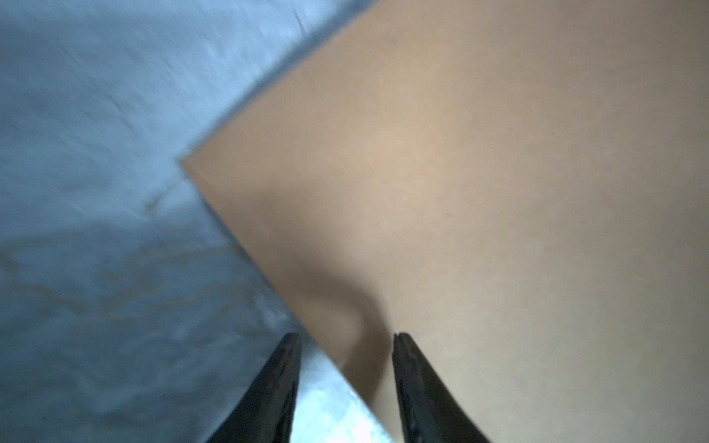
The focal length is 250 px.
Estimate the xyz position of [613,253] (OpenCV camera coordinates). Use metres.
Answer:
(0.122, 0.019, 0.114)

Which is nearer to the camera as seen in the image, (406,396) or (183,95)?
(406,396)

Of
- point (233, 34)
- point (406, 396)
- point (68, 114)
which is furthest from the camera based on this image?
point (233, 34)

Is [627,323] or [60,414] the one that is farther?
[627,323]

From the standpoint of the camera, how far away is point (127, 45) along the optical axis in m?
0.118

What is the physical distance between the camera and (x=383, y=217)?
4.57 inches

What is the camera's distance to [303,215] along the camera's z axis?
0.117m

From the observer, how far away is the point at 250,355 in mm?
109

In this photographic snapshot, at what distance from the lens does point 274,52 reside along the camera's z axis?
14.5 centimetres

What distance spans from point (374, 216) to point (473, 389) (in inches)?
3.19

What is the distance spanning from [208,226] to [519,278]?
0.468 ft

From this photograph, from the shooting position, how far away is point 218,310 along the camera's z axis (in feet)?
0.354

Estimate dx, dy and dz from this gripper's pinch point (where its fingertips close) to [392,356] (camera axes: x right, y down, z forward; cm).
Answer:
(1.8, 0.8, 0.9)

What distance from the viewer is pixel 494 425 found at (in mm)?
102

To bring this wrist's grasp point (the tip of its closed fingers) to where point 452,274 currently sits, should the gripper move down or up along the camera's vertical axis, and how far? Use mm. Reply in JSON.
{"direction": "up", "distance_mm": 23}

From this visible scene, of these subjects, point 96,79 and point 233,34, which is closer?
point 96,79

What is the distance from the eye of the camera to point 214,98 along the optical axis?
5.02 inches

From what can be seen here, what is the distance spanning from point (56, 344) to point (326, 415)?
4.18 inches

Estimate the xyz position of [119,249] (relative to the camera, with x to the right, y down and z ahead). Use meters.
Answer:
(-0.093, 0.015, 0.100)

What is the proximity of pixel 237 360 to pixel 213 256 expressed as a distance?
4.3cm

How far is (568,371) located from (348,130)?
14.0cm

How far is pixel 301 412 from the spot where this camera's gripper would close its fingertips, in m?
0.043

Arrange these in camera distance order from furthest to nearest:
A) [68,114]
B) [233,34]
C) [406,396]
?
1. [233,34]
2. [68,114]
3. [406,396]

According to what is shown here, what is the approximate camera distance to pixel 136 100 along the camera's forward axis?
114 millimetres

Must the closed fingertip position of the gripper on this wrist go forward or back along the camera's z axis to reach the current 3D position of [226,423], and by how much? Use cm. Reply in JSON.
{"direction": "back", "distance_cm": 3.6}

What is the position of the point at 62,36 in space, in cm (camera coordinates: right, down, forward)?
(-12.7, -7.1, 10.9)

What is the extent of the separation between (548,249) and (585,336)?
0.038m
